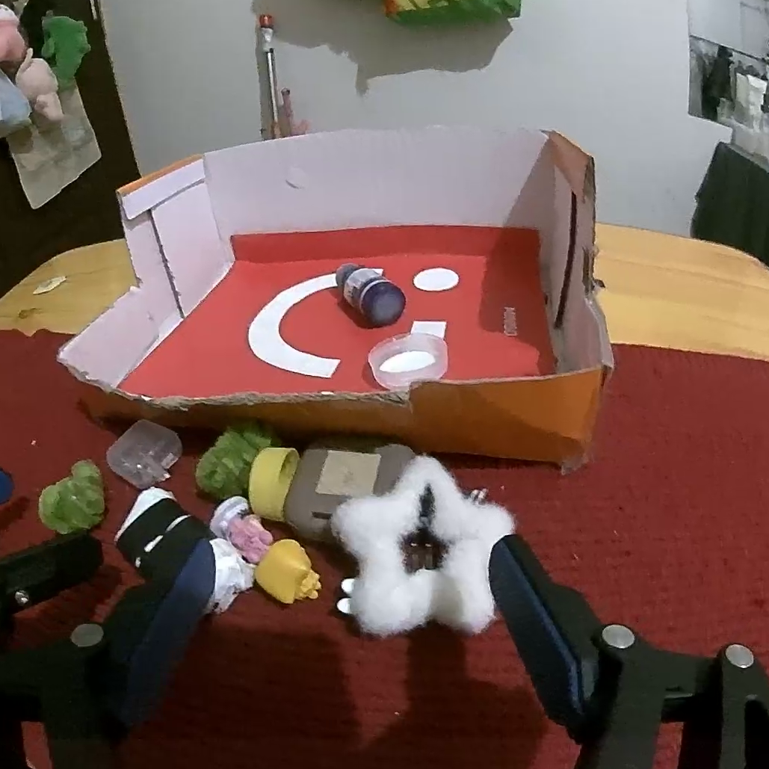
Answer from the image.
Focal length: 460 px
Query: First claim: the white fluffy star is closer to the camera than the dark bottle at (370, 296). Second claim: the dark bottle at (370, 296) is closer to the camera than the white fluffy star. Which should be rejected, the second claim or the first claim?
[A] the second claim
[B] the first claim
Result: A
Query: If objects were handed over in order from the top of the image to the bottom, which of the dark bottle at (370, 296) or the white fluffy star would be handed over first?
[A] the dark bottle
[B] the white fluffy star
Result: A
